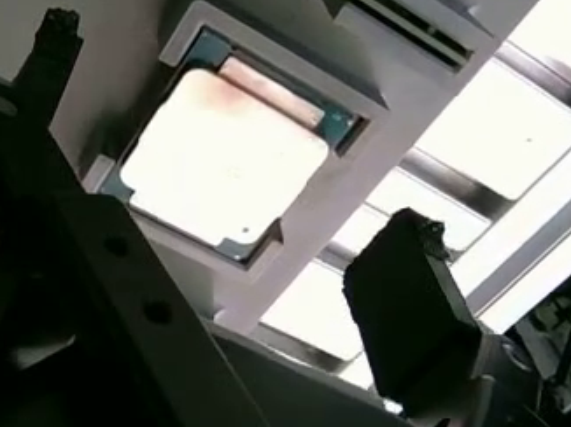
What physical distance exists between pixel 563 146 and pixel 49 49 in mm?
152

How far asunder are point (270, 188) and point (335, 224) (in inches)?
1.33

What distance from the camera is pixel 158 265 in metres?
0.086

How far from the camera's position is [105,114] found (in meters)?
0.180

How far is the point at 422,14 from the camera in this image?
15.2 cm

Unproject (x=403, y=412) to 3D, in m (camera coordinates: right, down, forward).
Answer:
(0.020, 0.035, 0.127)

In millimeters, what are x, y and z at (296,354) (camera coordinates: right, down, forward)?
(3, 50, 251)

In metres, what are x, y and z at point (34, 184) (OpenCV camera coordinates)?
(-0.034, -0.004, 0.092)

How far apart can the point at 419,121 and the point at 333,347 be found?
9.3cm

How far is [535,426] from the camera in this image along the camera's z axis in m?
0.102

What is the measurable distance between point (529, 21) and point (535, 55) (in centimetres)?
1.0

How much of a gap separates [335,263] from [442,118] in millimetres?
58

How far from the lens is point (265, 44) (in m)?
0.164

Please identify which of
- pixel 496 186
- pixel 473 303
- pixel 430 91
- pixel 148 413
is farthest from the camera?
pixel 473 303

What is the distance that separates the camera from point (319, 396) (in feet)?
0.293

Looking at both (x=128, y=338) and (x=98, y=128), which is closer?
(x=128, y=338)

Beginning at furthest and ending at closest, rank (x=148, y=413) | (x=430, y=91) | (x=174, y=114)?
(x=430, y=91)
(x=174, y=114)
(x=148, y=413)

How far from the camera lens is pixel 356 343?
25.0 cm

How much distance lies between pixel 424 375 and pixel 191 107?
3.19 inches

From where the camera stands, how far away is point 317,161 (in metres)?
0.179

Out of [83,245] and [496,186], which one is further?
[496,186]

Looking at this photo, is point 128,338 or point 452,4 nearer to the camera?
point 128,338

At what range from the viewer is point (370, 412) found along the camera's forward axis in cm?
9.2
